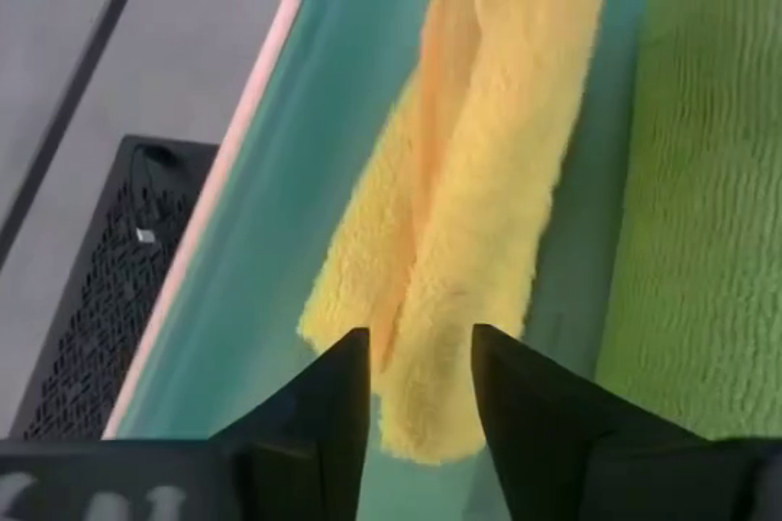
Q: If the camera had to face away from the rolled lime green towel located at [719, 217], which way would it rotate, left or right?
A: Left.
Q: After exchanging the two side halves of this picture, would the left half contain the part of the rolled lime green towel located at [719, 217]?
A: Yes.
